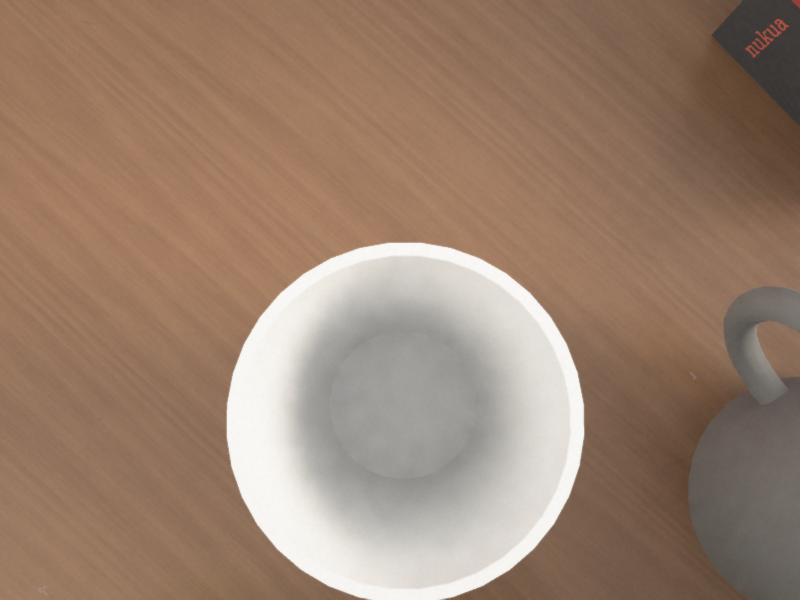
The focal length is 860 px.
### Which has more distance from the camera: the spot at pixel (x=674, y=81) or the spot at pixel (x=561, y=460)?
A) the spot at pixel (x=561, y=460) B) the spot at pixel (x=674, y=81)
B)

### What's the distance from my viewpoint to the cup at (x=405, y=422)?
A) 0.299 m B) 0.601 m
A)

### the camera and the spot at pixel (x=275, y=151) more than 0.5 m apart?
A) No B) Yes
A)

### I'm wondering how far the cup at (x=405, y=422) is from the spot at pixel (x=478, y=327).
A) 0.128 m B) 0.247 m C) 0.066 m
C)

